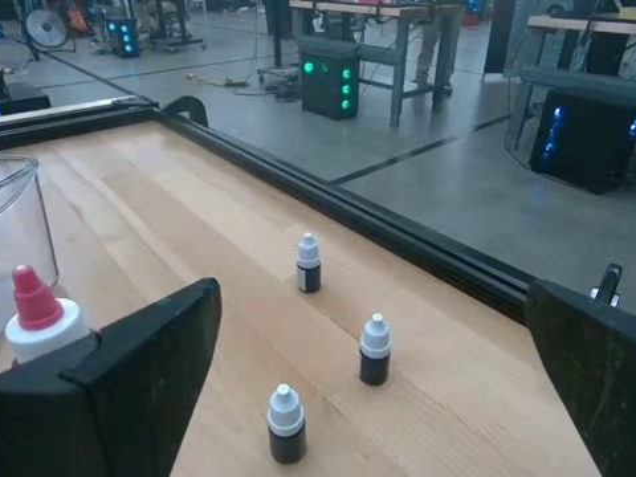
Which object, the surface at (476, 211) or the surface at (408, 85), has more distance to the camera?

the surface at (408, 85)

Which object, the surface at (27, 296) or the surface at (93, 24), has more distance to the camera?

the surface at (93, 24)

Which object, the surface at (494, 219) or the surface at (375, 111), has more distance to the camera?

the surface at (375, 111)

